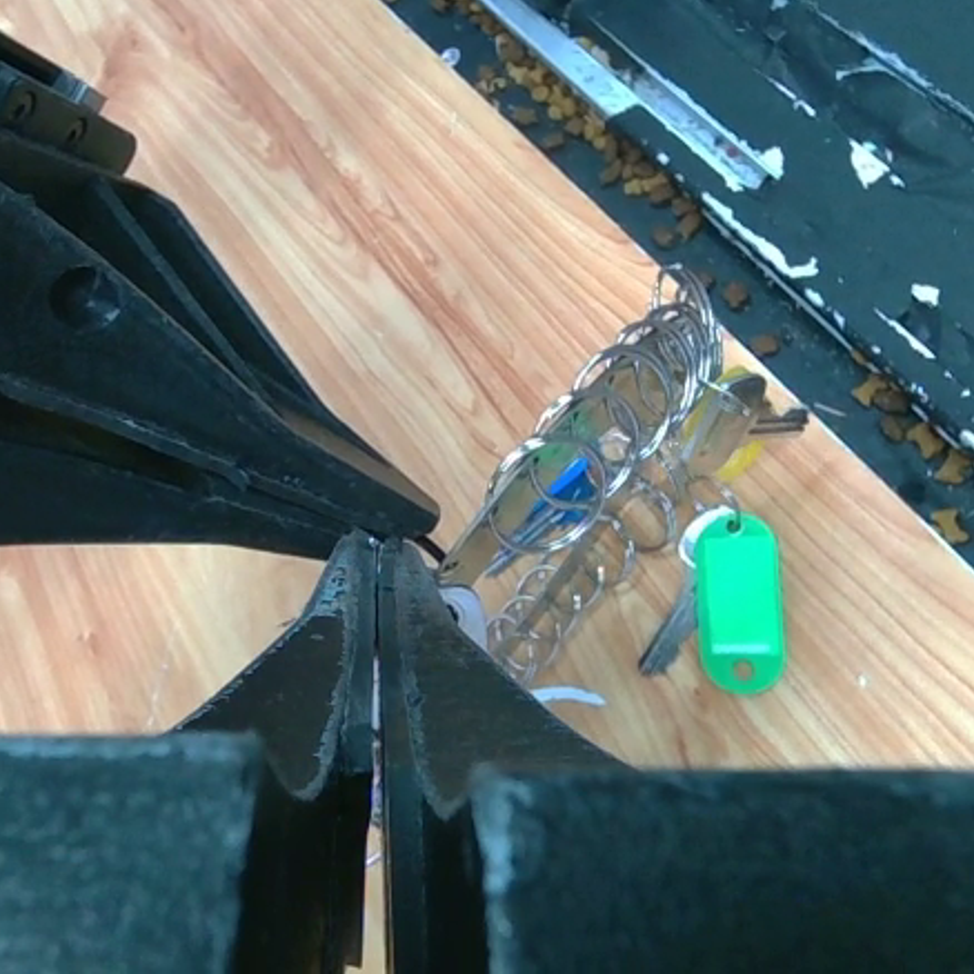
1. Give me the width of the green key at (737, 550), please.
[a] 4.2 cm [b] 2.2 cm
[b] 2.2 cm
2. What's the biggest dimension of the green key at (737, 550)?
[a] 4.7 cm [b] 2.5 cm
[a] 4.7 cm
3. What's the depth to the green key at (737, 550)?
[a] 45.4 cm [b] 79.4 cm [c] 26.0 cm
[c] 26.0 cm
